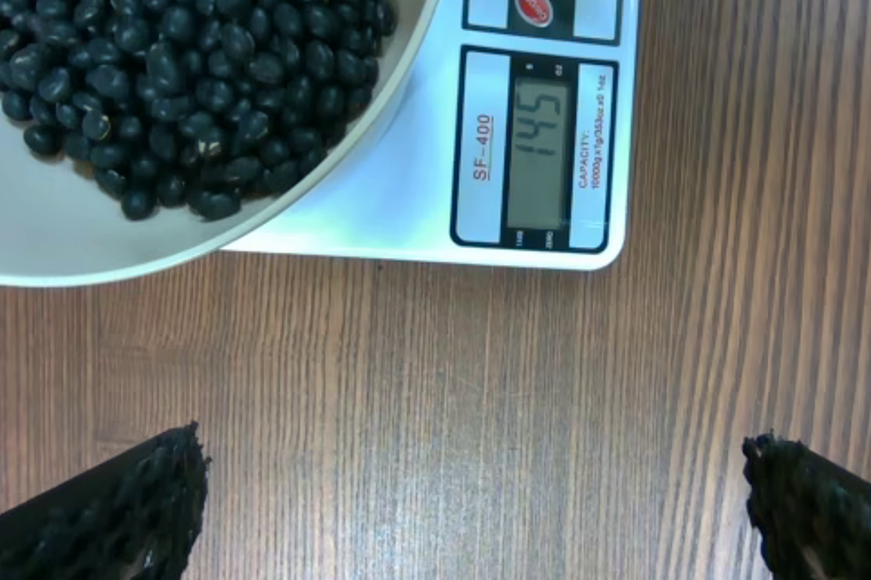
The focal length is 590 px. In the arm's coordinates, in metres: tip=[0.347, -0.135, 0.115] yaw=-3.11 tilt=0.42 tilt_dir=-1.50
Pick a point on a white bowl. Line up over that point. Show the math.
White bowl: pixel (17, 224)
Going straight down, the gripper lands at: (494, 335)
Error right in the picture ≈ -0.119 m
Error up in the picture ≈ 0.039 m
Picture right, in the arm's axes = (cos(yaw), sin(yaw)) = (cos(-3.11), sin(-3.11)) = (-1.000, -0.032)
Picture up, in the arm's axes = (-sin(yaw), cos(yaw)) = (0.032, -1.000)
Move = error right * picture right + error up * picture up = -0.119 * (-1.000, -0.032) + 0.039 * (0.032, -1.000) = (0.120, -0.035) m
Goal = tip + move = (0.347, -0.135) + (0.120, -0.035) = (0.467, -0.170) m
Length of the move = sqrt(0.120^2 + (-0.035)^2) = 0.125 m
Lined up before moving (within 0.02 m)? 0.125 >= 0.02, so no
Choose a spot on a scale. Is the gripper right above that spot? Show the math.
Scale: pixel (487, 185)
Going straight down, the gripper lands at: (494, 335)
Error right in the picture ≈ -0.002 m
Error up in the picture ≈ 0.054 m
Picture right, in the arm's axes = (cos(yaw), sin(yaw)) = (cos(-3.11), sin(-3.11)) = (-1.000, -0.032)
Picture up, in the arm's axes = (-sin(yaw), cos(yaw)) = (0.032, -1.000)
Move = error right * picture right + error up * picture up = -0.002 * (-1.000, -0.032) + 0.054 * (0.032, -1.000) = (0.004, -0.054) m
Goal = tip + move = (0.347, -0.135) + (0.004, -0.054) = (0.351, -0.189) m
Length of the move = sqrt(0.004^2 + (-0.054)^2) = 0.054 m
Lined up (within 0.02 m)? 0.054 >= 0.02, so no
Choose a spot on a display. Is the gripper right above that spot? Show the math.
Display: pixel (535, 210)
Going straight down, the gripper lands at: (494, 335)
Error right in the picture ≈ 0.014 m
Error up in the picture ≈ 0.046 m
Picture right, in the arm's axes = (cos(yaw), sin(yaw)) = (cos(-3.11), sin(-3.11)) = (-1.000, -0.032)
Picture up, in the arm's axes = (-sin(yaw), cos(yaw)) = (0.032, -1.000)
Move = error right * picture right + error up * picture up = 0.014 * (-1.000, -0.032) + 0.046 * (0.032, -1.000) = (-0.013, -0.046) m
Goal = tip + move = (0.347, -0.135) + (-0.013, -0.046) = (0.334, -0.181) m
Length of the move = sqrt((-0.013)^2 + (-0.046)^2) = 0.048 m
Lined up (within 0.02 m)? 0.048 >= 0.02, so no
